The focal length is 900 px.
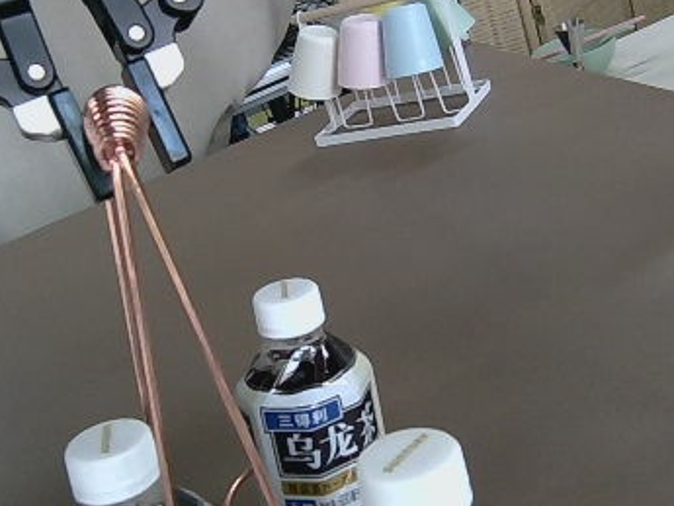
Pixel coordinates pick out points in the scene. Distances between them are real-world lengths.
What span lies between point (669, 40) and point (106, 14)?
4.558 ft

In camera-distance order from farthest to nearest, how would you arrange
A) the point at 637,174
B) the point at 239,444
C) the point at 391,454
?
the point at 637,174, the point at 239,444, the point at 391,454

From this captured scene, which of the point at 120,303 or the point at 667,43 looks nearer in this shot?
the point at 120,303

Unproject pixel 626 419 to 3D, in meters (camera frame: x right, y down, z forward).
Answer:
(0.184, 0.106, 0.576)

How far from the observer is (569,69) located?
1.22 metres

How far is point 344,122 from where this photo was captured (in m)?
1.30

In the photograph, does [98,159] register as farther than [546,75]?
No

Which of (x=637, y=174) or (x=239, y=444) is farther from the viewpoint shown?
(x=637, y=174)

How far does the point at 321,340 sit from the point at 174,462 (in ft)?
1.13

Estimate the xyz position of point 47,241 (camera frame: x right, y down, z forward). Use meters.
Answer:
(-0.428, -0.017, 1.337)

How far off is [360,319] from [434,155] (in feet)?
1.19

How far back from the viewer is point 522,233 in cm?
84.7

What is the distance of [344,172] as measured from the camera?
116.0cm

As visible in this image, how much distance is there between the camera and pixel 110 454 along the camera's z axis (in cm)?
30.7

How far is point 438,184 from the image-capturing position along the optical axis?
1.02 m

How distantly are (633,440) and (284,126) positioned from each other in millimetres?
992

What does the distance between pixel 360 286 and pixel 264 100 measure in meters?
1.30

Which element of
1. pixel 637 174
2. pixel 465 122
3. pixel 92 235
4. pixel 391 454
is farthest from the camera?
pixel 92 235

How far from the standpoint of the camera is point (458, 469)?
0.25 meters

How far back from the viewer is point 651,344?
634mm

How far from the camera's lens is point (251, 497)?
2.078 feet

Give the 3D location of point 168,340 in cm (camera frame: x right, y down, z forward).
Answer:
(-16.7, 8.7, 89.7)

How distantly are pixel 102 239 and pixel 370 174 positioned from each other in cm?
40.1
